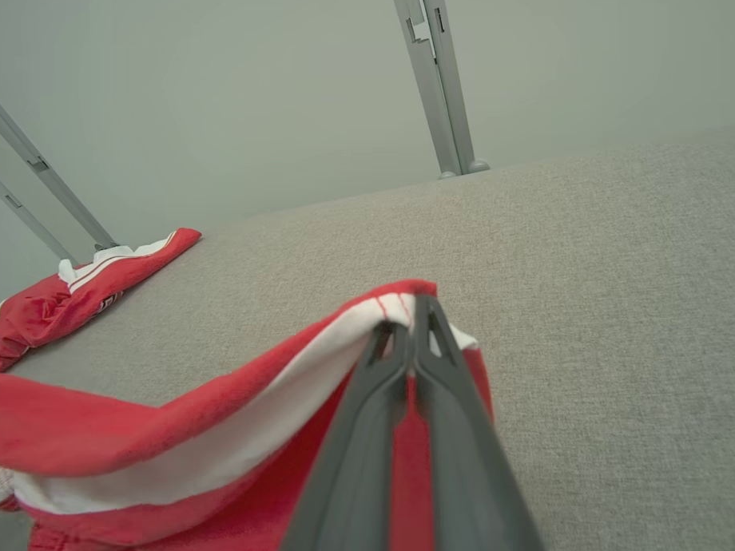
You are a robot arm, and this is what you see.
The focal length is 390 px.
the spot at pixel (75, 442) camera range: 0.175 m
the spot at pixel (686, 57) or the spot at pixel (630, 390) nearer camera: The spot at pixel (630, 390)
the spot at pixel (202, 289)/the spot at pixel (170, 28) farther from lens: The spot at pixel (170, 28)
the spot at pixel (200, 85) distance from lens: 0.757 m
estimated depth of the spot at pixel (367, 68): 0.651 m
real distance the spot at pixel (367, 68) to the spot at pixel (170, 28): 0.357 m
